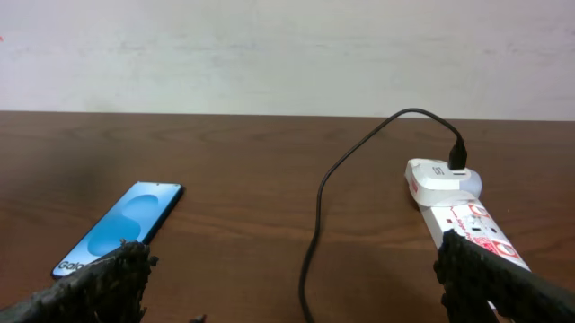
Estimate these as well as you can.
Input: Would sliding the black plug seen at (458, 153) rightward in the image start closing the horizontal gap to the phone?
Output: no
Input: If your eyes travel up the frame, which of the black plug or the phone is the final one they meet?
Output: the black plug
Input: A person faces the camera. To push the black plug toward the phone, which way should they slide it, their right or left?
Output: right
Input: If you swept your eyes up from the bottom edge of the picture, which of the black plug or the phone would you come to first?
Output: the phone
